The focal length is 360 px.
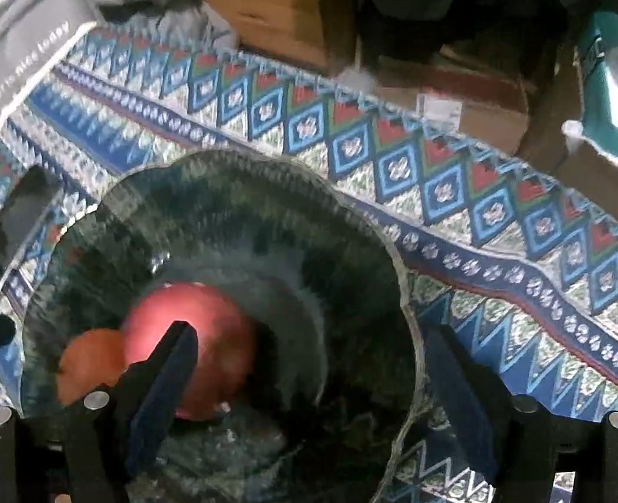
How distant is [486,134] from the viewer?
1.734ft

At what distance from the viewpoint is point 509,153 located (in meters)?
0.538

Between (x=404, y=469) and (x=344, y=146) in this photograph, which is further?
(x=344, y=146)

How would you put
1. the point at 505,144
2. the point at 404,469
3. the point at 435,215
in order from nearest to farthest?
the point at 404,469
the point at 435,215
the point at 505,144

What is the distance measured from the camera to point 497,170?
216mm

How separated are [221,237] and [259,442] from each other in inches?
5.31

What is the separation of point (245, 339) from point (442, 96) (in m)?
0.513

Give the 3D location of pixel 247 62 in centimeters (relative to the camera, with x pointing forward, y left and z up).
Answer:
(27.5, 5.2, 16.0)

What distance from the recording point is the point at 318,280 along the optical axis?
0.211 meters

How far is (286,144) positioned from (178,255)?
11.1 centimetres

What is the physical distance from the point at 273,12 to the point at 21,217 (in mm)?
628

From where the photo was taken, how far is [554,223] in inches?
7.20

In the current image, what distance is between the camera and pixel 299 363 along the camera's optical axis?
0.664ft

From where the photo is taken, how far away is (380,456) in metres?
0.165

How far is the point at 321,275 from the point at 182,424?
5.01 inches

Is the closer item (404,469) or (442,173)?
(404,469)

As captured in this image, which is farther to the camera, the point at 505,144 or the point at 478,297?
the point at 505,144

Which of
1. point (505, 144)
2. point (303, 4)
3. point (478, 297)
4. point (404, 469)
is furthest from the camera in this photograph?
point (303, 4)

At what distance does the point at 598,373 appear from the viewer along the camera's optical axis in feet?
0.549

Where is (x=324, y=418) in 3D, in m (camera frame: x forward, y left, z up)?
(0.187, -0.008, -0.093)

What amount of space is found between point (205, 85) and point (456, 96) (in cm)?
43.7

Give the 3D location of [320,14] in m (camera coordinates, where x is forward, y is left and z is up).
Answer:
(0.583, -0.021, 0.447)

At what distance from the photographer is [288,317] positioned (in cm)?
21.3
